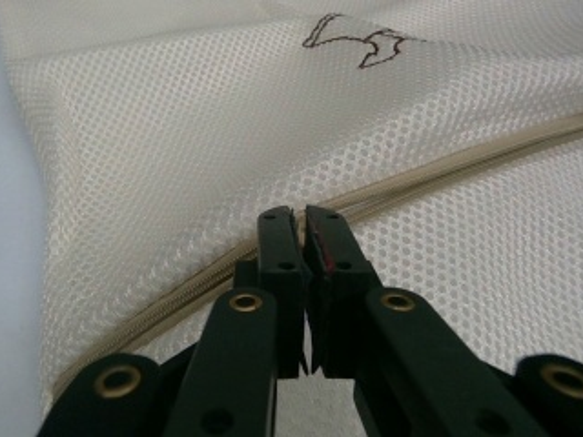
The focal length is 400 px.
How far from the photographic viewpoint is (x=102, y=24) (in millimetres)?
253

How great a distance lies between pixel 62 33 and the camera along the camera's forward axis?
0.242m

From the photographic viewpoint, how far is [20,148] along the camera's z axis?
0.636ft

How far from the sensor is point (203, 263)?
12.1 centimetres

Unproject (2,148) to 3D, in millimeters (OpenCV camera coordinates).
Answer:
(-151, -37, 192)

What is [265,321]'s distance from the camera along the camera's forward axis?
0.067 metres

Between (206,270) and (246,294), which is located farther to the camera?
(206,270)

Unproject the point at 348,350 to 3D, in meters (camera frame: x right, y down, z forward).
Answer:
(0.011, 0.026, 0.080)

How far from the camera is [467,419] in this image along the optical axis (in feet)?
0.161

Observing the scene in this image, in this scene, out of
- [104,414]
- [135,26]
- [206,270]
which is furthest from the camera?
[135,26]

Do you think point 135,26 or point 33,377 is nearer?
point 33,377

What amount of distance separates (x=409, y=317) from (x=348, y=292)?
13 millimetres

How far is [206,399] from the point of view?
5.1cm

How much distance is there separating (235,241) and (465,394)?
3.35 inches

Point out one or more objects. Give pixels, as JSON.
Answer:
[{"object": "mesh", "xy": [237, 137]}]

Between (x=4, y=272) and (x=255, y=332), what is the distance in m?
0.152

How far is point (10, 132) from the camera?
198mm
